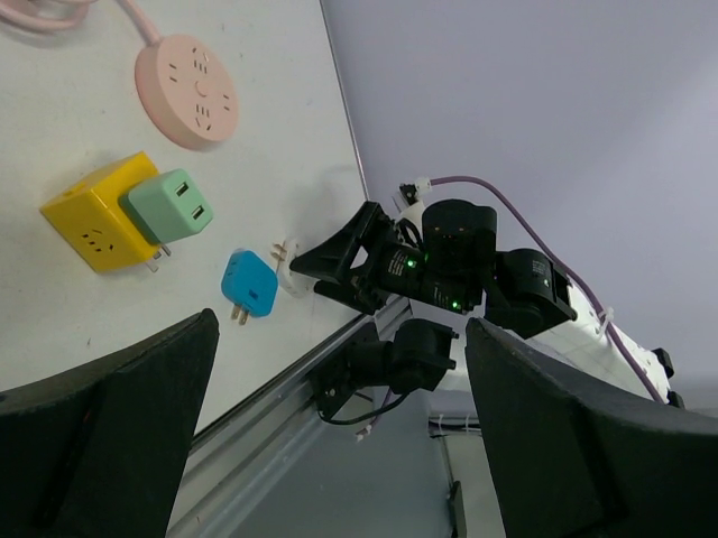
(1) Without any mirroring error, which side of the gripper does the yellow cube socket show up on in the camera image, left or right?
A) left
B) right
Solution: A) left
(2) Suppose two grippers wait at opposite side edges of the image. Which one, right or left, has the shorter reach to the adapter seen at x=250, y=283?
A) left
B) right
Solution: A) left
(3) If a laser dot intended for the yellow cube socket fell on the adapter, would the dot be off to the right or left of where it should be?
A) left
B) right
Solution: B) right
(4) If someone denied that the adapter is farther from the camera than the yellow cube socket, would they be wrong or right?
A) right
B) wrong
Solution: B) wrong
